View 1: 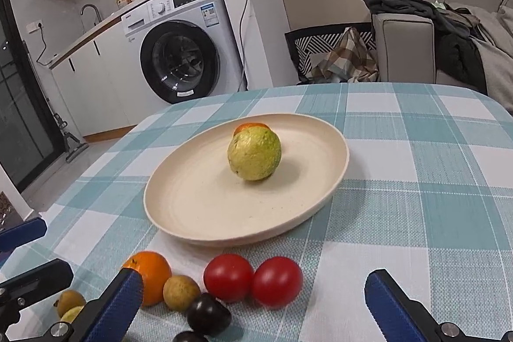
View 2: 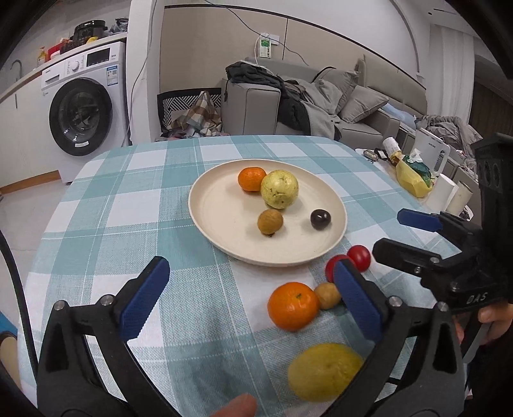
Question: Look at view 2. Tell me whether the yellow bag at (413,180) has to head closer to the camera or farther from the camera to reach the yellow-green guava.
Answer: Closer

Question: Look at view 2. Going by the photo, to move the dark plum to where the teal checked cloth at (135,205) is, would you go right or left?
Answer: Left

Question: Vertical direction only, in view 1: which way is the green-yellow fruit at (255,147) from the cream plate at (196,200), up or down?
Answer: Up

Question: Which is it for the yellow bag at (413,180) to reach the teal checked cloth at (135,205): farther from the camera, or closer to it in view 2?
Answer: Closer

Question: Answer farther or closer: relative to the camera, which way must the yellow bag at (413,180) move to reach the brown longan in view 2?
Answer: Closer

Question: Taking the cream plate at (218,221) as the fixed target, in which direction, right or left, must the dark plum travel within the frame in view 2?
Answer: Left

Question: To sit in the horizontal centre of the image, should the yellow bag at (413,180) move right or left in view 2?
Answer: Left

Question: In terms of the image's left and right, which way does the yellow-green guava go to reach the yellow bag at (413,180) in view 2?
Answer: Right

